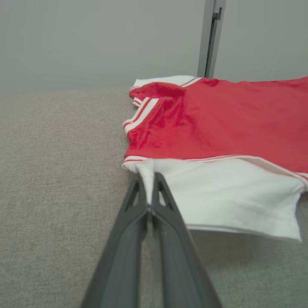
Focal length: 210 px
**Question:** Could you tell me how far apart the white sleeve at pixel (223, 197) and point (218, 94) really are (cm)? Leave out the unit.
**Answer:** 28

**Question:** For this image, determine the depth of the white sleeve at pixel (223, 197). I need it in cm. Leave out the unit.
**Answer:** 14

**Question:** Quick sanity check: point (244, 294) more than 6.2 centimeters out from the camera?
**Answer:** yes

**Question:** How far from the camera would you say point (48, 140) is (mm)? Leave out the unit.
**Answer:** 277

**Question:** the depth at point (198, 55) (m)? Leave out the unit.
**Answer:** 0.73

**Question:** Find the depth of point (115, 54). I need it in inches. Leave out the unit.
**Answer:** 27

